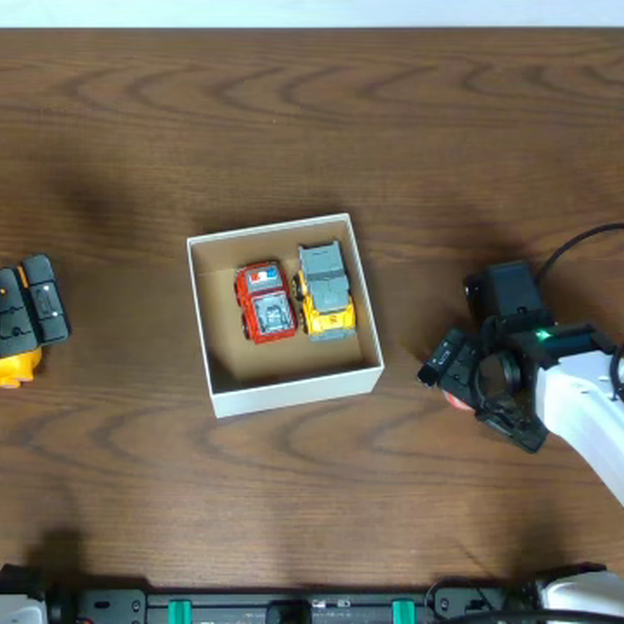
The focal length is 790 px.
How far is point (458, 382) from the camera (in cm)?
80.0
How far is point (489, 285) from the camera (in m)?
0.708
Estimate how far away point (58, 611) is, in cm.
69.5
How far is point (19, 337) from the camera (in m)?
0.583
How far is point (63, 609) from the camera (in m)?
0.710
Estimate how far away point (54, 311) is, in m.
0.601
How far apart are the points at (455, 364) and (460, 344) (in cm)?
3.4
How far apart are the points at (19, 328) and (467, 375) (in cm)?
45.1
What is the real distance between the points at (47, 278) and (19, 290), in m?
0.031
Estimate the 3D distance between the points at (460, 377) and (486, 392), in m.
0.059
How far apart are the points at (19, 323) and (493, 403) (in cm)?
44.1
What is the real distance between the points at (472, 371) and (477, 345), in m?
0.028
